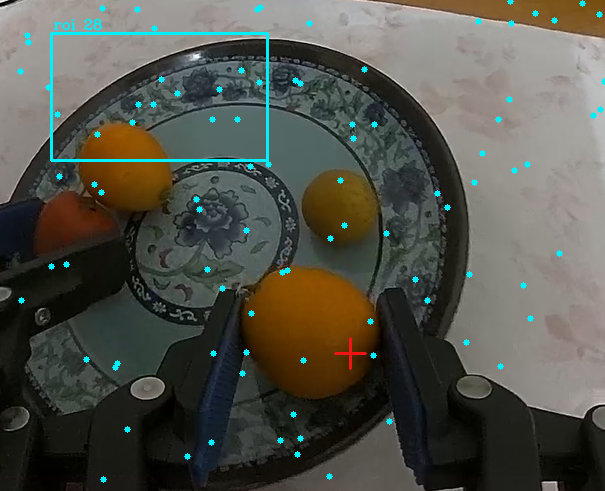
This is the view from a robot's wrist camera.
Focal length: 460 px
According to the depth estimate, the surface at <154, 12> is 254 millimetres from the camera.
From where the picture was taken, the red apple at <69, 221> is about 142 millimetres away.
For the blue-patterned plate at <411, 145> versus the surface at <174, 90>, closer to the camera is the blue-patterned plate at <411, 145>.
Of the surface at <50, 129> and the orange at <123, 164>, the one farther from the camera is the surface at <50, 129>.
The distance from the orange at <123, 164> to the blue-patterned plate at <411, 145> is 101 millimetres.
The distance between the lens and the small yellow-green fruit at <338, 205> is 140 millimetres.
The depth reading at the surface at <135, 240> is 165 millimetres.
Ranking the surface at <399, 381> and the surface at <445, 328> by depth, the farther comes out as the surface at <445, 328>.
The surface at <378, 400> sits 116 millimetres from the camera.
